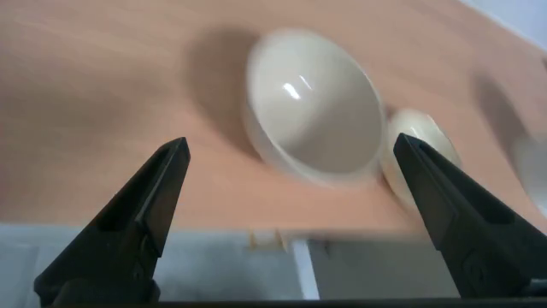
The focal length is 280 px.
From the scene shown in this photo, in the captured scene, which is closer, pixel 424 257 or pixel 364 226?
pixel 364 226

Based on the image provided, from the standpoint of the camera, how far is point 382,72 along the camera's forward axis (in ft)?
1.31

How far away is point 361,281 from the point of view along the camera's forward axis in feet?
2.51

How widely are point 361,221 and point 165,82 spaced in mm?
219

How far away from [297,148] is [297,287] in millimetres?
923

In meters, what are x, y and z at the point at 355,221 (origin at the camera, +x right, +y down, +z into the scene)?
(0.081, 0.062, 0.271)

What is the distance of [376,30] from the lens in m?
0.44

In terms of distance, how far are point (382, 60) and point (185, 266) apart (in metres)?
0.82

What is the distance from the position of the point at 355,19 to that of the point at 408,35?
140 millimetres

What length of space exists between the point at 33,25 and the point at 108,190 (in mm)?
130

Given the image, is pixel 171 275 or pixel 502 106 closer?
pixel 502 106

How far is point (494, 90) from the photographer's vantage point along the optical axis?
615 millimetres

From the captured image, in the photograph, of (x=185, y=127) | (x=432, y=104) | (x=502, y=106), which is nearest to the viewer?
(x=185, y=127)

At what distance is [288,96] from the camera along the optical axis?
0.28 metres

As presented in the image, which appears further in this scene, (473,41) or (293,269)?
(293,269)

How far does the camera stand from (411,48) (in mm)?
481

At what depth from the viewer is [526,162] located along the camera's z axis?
0.49 m

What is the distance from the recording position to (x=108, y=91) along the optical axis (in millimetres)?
202

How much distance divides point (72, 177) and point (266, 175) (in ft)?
0.45

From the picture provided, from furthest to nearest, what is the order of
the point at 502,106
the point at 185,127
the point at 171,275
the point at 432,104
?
the point at 171,275, the point at 502,106, the point at 432,104, the point at 185,127

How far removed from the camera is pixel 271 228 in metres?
0.23

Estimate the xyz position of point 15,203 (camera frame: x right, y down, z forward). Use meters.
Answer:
(-0.145, 0.026, 0.154)

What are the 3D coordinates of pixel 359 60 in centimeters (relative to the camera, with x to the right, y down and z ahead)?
(11.8, -13.3, 38.1)
